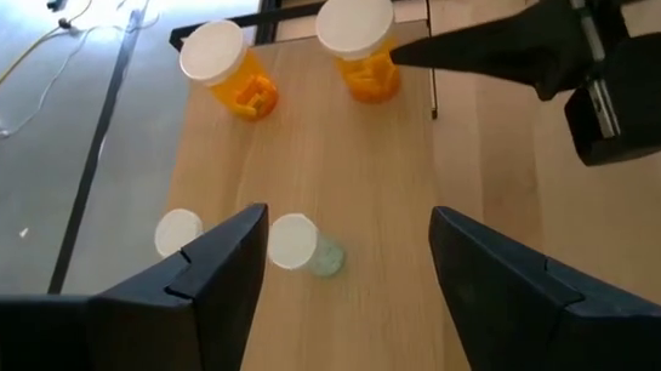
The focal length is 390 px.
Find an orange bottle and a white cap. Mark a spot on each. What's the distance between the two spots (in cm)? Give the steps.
Orange bottle: at (218, 60), depth ≈ 26.7 cm
White cap: at (355, 17), depth ≈ 24.8 cm
Gap across the image ≈ 9.4 cm
Depth gap = 26.7 - 24.8 = 1.9 cm
Distance = √(gap across the image² + depth gap²) = √(9.4² + 1.9²) = 9.6 cm
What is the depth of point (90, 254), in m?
1.431
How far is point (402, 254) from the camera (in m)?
0.243
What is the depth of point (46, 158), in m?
1.686
